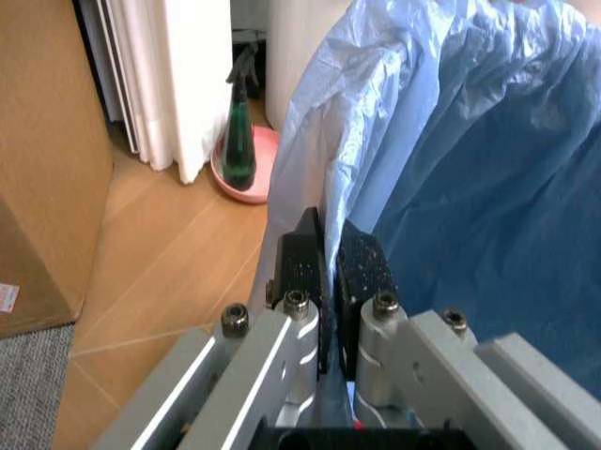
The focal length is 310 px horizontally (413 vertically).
Next: the surface at (190,182) or the crinkly light blue bag located at (451,141), which is closer to the camera? crinkly light blue bag located at (451,141)
What's the depth of the surface at (565,233) in this frame, in millimetres? Number only. 206
Say the depth of the surface at (470,378). (in millimetres) Number only. 62
quick q: the surface at (379,308) under 50 millimetres from the cam? (yes/no) No.
How much further from the camera does the surface at (83,367) appear to be than the surface at (451,280), in millimetres? Number only. 202
